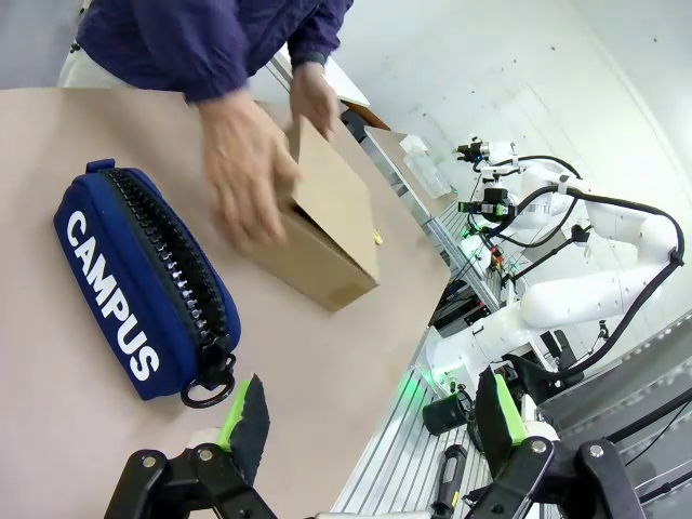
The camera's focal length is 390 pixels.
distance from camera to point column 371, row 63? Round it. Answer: about 303 cm
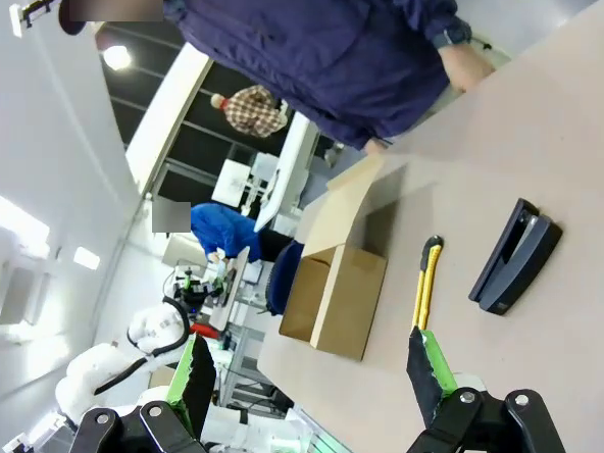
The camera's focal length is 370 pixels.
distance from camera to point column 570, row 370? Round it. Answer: about 24 cm
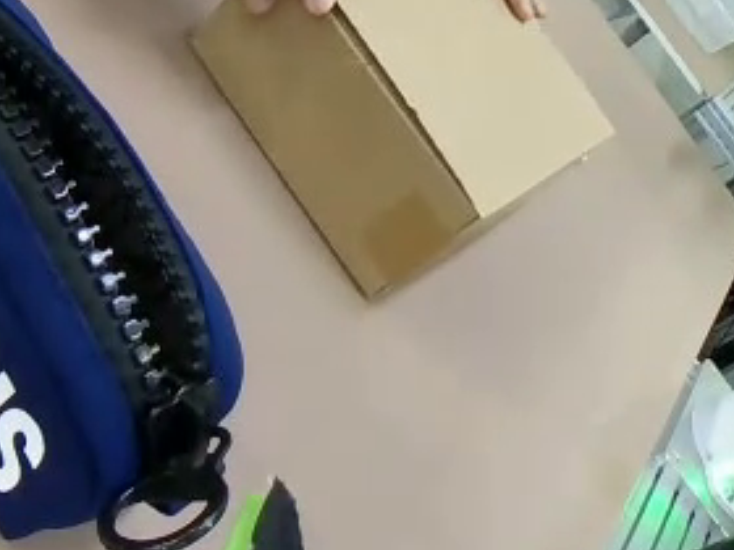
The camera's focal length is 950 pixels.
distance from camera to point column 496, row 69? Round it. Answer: about 56 cm
